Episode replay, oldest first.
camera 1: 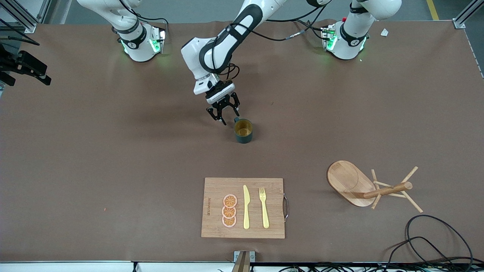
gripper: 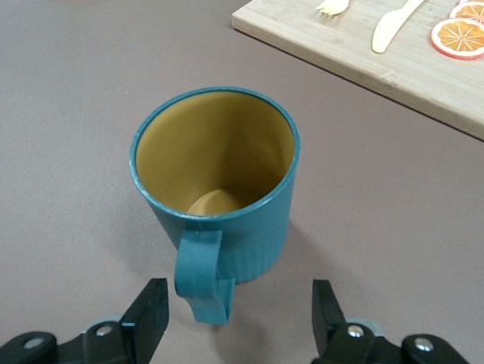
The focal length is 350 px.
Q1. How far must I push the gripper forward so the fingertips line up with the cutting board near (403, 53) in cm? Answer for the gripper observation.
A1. 19.2 cm.

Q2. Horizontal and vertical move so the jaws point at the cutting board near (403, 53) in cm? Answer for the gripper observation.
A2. Right: 14.9 cm, up: 16.5 cm.

